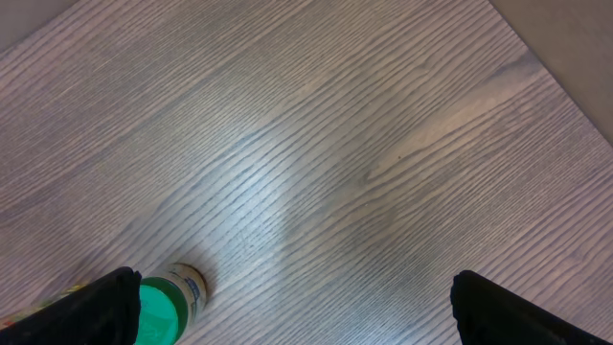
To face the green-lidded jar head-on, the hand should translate 11.6 cm left and 13.9 cm down.
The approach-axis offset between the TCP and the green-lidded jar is 13.3 cm.
